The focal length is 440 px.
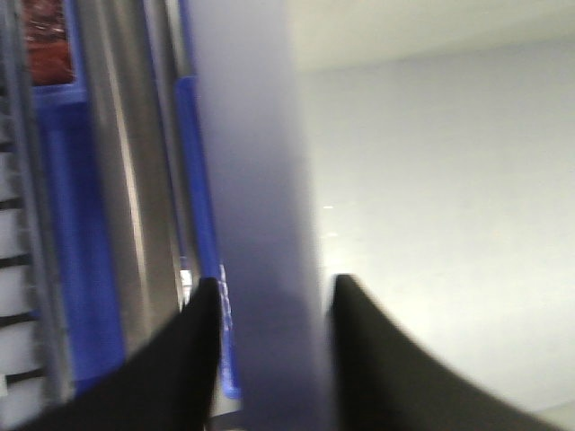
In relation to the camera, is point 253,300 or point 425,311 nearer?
point 253,300

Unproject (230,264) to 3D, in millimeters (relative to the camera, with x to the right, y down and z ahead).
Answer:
(-9, 13, 82)

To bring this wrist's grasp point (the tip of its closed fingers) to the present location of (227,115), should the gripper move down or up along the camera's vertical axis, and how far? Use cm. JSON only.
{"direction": "up", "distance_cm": 4.5}

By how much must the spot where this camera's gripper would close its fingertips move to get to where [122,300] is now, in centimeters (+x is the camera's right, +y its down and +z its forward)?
(-8.9, 3.1, 13.7)

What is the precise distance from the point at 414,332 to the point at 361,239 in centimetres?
7.1

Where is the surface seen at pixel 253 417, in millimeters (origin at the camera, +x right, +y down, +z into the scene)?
(-4, 41, 82)

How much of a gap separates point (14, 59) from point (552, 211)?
0.385m

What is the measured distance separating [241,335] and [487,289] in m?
0.267

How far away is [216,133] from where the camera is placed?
0.079 metres

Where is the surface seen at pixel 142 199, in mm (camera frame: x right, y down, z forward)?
(-80, 2, 264)

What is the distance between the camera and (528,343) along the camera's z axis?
304 mm

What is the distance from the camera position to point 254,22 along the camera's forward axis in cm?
8.0

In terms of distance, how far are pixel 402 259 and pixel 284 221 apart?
0.230m

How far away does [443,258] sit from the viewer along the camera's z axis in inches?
11.68

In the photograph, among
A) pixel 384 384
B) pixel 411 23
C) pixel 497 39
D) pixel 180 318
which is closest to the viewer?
pixel 384 384

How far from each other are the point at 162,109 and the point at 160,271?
0.098m

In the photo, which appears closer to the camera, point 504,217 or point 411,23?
point 411,23

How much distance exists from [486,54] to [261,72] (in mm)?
273

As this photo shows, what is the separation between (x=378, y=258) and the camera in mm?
292

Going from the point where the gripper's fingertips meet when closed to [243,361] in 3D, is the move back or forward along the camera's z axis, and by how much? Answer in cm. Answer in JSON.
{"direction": "back", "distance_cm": 3.8}

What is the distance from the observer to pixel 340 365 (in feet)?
0.303

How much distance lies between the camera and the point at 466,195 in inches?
11.81

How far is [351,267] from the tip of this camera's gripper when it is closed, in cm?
17.7

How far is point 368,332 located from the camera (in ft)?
0.285

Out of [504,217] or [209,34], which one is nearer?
[209,34]

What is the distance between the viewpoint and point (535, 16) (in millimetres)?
247

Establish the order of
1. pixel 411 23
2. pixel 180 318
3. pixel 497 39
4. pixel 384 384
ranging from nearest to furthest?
pixel 384 384
pixel 180 318
pixel 411 23
pixel 497 39
